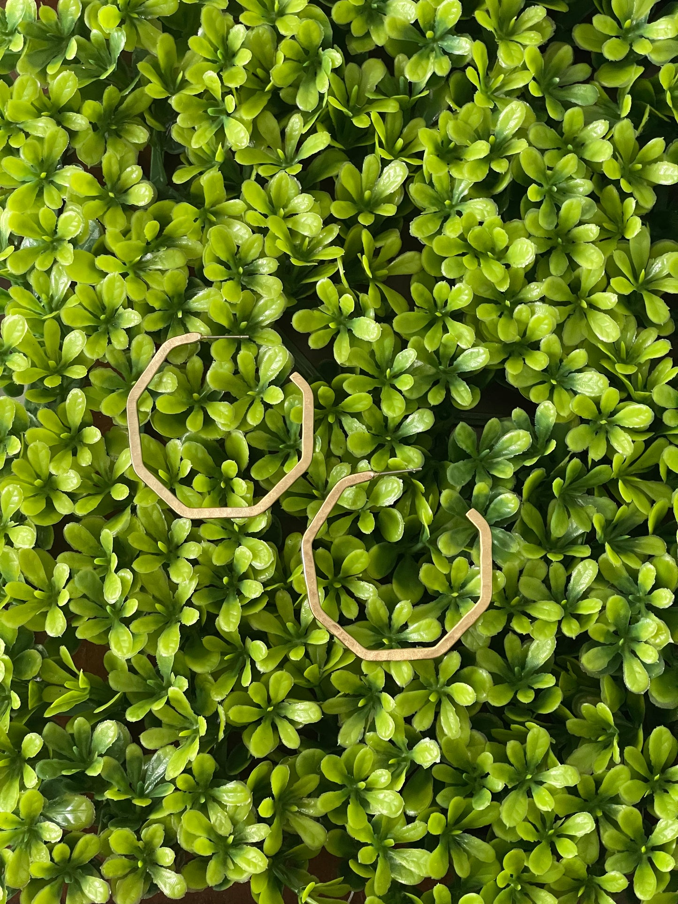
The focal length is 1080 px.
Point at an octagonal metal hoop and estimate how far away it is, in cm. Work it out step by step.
Pixel: (395, 652)
Edge pixels: (301, 543), (478, 618)
Apparent size = √((478 − 301)² + (618 − 543)²) = 192 px
Actual size ≈ 4.8 cm
Distance from the camera = focal length × actual size ÷ apparent size = 1080 × 4.8 ÷ 192 = 27.0 cm
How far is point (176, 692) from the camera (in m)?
0.273
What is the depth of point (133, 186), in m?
0.289
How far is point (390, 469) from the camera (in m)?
0.282
